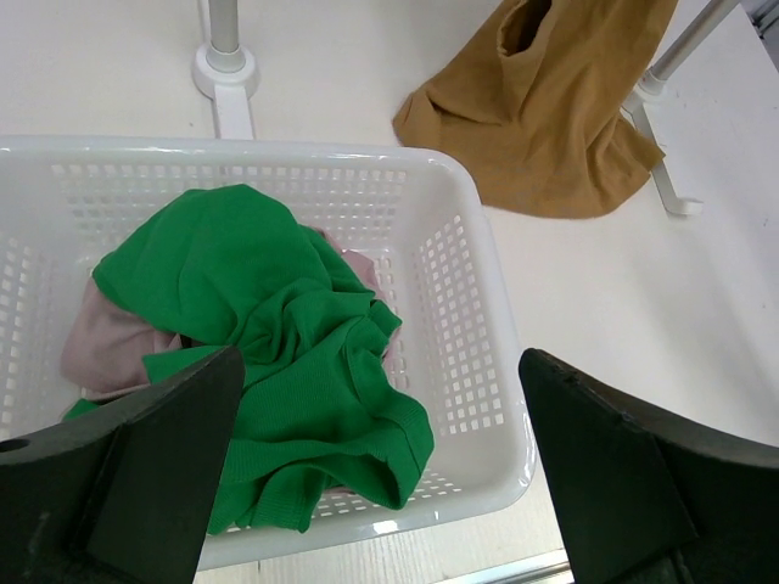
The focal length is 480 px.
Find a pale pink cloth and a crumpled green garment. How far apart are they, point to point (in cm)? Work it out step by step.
Pale pink cloth: pixel (102, 346), depth ~ 32.3 cm
Crumpled green garment: pixel (268, 315), depth ~ 28.7 cm
Offset in the image plane ~ 12.6 cm
Depth offset = 32.3 - 28.7 = 3.6 cm
Distance = sqrt(offset in the image plane**2 + depth offset**2) = sqrt(12.6**2 + 3.6**2) = 13.1 cm
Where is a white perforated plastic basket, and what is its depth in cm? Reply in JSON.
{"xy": [464, 268], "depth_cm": 36.6}
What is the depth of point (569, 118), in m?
0.51
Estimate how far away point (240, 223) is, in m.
0.30
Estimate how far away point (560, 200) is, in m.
0.50
